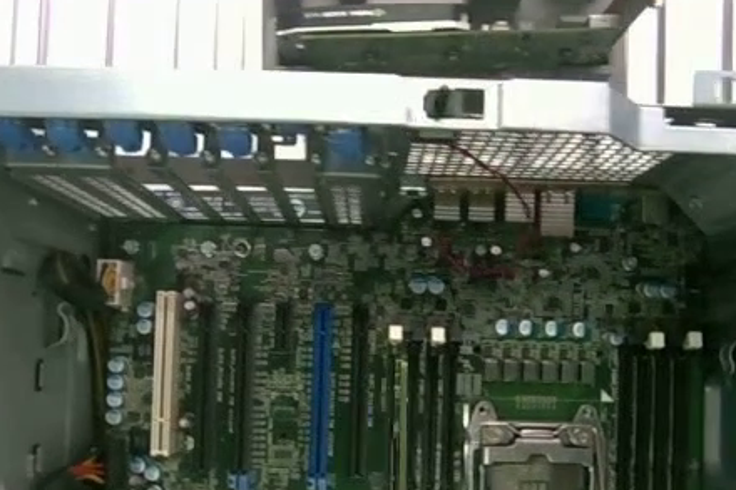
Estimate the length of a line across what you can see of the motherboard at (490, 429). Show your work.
Real size ≈ 31.8 cm
Endpoints: (108, 432), (697, 428)
Size in the image = √((697 − 108)² + (432 − 428)²) = 589 px
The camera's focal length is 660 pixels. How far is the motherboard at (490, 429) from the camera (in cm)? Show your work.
Distance = focal length × real size ÷ size in the image = 660 × 31.8 ÷ 589 = 35.6 cm
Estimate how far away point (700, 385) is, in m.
0.355
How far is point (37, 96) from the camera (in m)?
0.208
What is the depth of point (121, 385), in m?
0.348
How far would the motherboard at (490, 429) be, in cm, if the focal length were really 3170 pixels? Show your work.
Distance = focal length × real size ÷ size in the image = 3170 × 31.8 ÷ 589 = 171.1 cm
